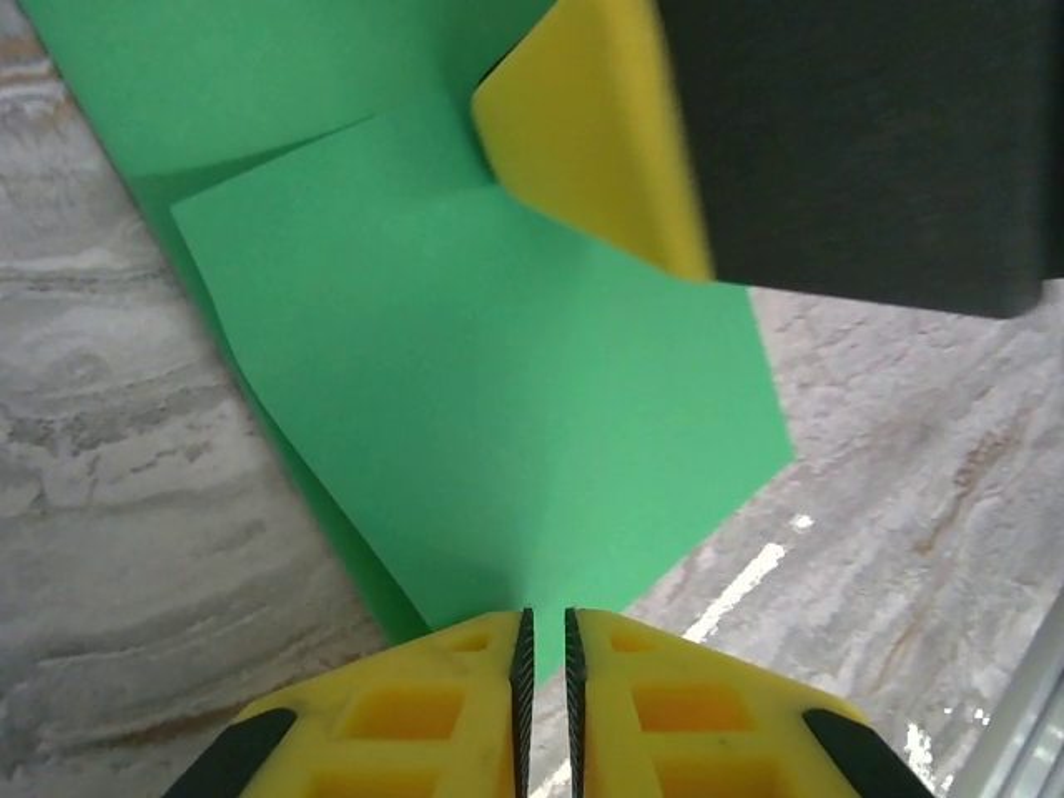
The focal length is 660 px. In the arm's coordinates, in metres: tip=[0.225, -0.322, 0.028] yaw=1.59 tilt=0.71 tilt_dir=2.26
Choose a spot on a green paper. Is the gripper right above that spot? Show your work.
Green paper: at (534, 414)
Where the gripper would land: (499, 615)
Gap right in the picture ≈ 0.006 m
Gap up in the picture ≈ 0.032 m
Picture right, in the arm's axes = (cos(yaw), sin(yaw)) = (cos(1.59), sin(1.59)) = (-0.019, 1.000)
Picture up, in the arm's axes = (-sin(yaw), cos(yaw)) = (-1.000, -0.019)
Move = gap right · picture right + gap up · picture up = 0.006 · (-0.019, 1.000) + 0.032 · (-1.000, -0.019) = (-0.032, 0.005) m
Goal = tip + move = (0.225, -0.322) + (-0.032, 0.005) = (0.193, -0.317) m
Length of the move = √((-0.032)² + 0.005²) = 0.032 m
Lined up (within 0.02 m)? 0.032 ≥ 0.02, so no
